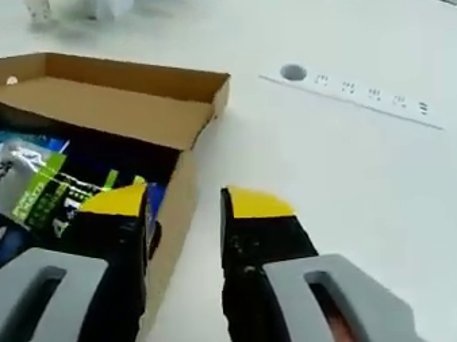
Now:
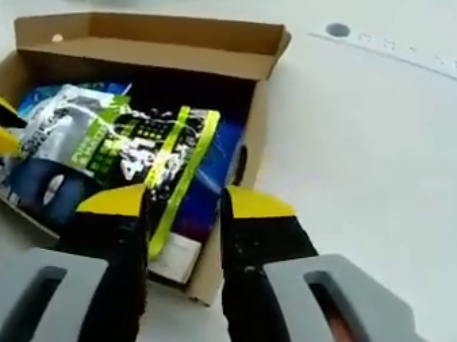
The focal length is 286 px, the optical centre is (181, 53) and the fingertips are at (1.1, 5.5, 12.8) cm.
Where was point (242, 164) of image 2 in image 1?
[156, 241]
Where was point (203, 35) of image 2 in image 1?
[150, 82]
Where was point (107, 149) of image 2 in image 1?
[43, 206]
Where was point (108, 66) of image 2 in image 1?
[49, 122]
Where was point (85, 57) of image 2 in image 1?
[30, 111]
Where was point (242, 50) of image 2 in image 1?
[186, 99]
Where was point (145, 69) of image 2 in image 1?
[79, 128]
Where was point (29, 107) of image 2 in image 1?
out of view
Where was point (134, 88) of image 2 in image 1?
[71, 145]
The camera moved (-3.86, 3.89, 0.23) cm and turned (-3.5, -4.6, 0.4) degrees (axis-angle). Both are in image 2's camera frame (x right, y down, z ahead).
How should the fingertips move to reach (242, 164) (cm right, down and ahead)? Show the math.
Same point in image 1: (156, 241)
Lens distortion: too large to triangulate
Depth ≈ 15.8 cm
Right of the camera ≈ 3.6 cm
Down from the camera ≈ 6.6 cm
Offset = (right, down, depth) - fingertips = (3.6, 6.6, 15.8) - (1.1, 5.5, 12.8) = (2.5, 1.1, 3.0) cm
Between the fingers? no
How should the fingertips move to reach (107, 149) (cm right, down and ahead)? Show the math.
Same point in image 1: (43, 206)
Lens distortion: too large to triangulate
Depth ≈ 19.2 cm
Right of the camera ≈ -5.3 cm
Down from the camera ≈ 6.9 cm
Offset = (right, down, depth) - fingertips = (-5.3, 6.9, 19.2) - (1.1, 5.5, 12.8) = (-6.4, 1.4, 6.4) cm
Between the fingers? no
